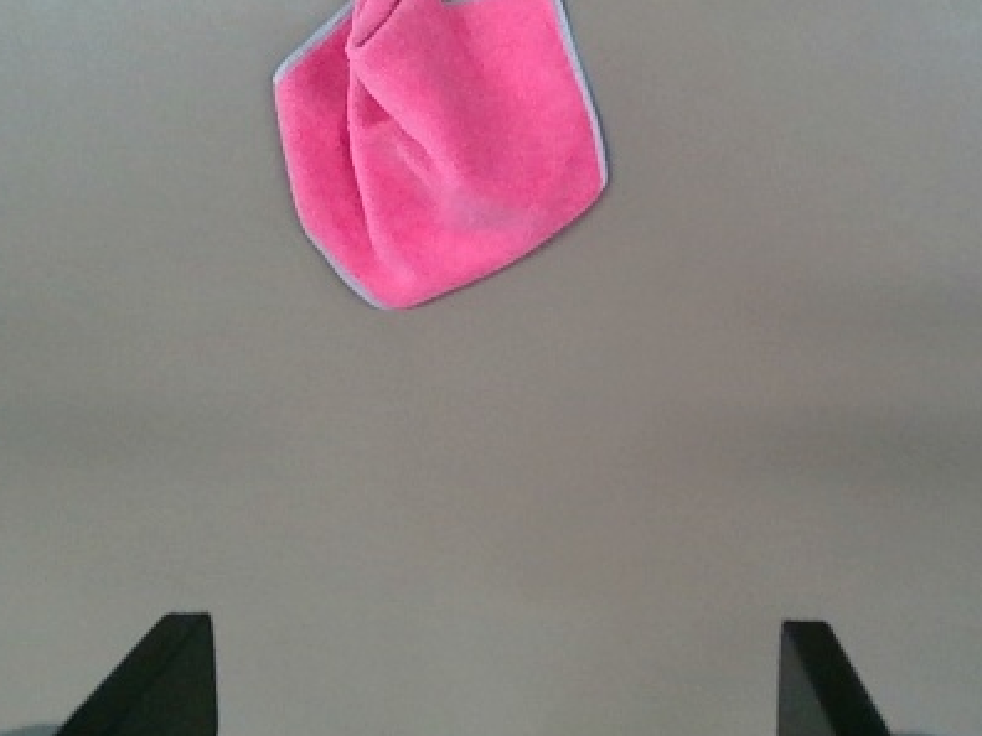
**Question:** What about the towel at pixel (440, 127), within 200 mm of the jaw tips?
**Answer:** no

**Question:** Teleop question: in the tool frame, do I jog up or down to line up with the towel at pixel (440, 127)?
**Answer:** up

